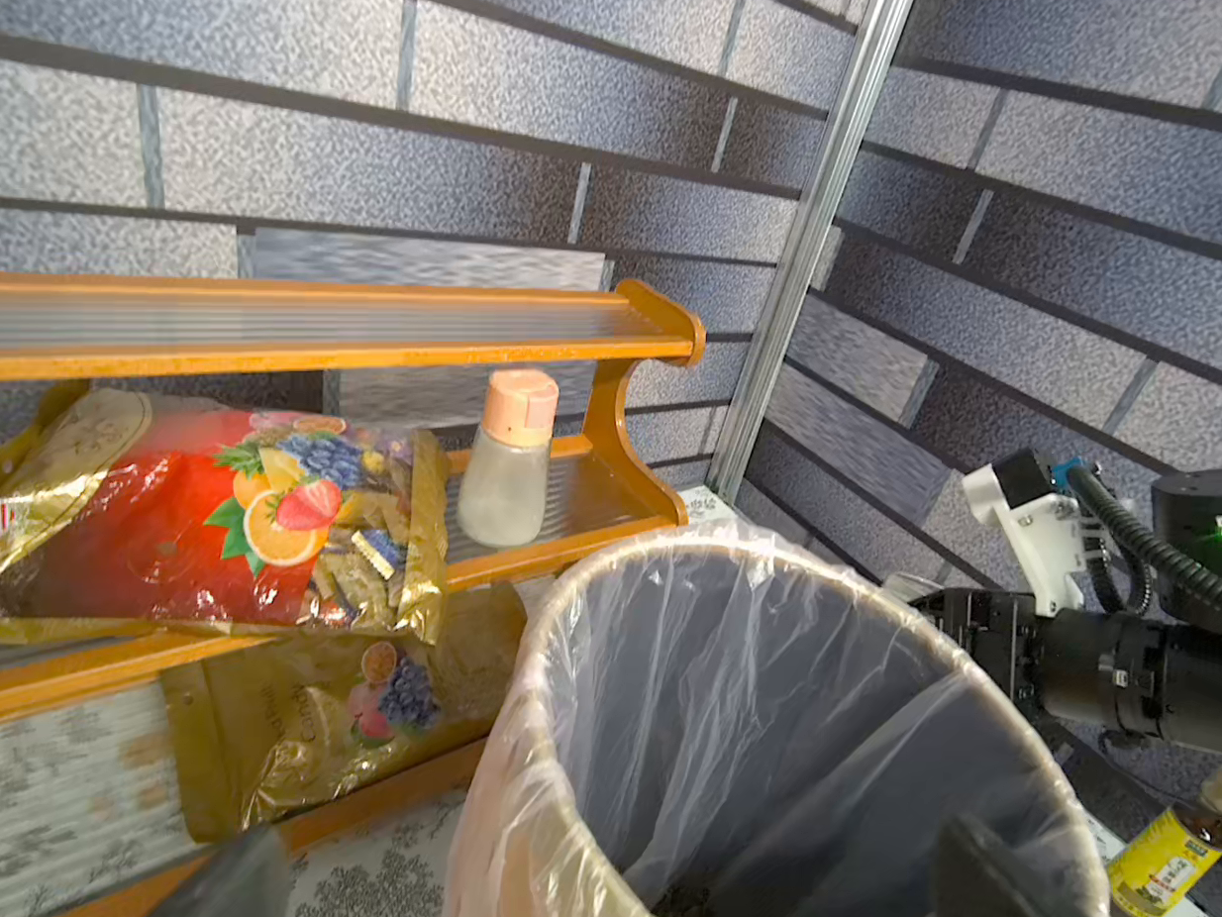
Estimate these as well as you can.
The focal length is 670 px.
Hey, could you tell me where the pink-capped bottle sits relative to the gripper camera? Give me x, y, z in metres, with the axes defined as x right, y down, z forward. (-0.064, 0.001, 0.463)
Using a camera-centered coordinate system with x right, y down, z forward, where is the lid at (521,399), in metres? (-0.052, -0.045, 0.437)
